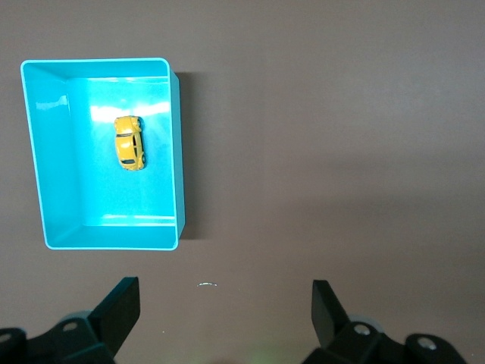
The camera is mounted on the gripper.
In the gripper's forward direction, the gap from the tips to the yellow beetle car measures 39 cm.
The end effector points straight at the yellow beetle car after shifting 20 cm left and 11 cm up.
